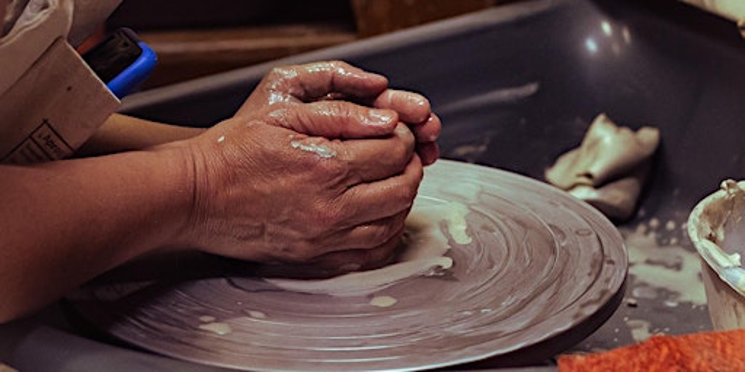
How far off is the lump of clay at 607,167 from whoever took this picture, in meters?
The depth is 1.061 m.
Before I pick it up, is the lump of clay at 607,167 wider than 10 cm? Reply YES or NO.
NO
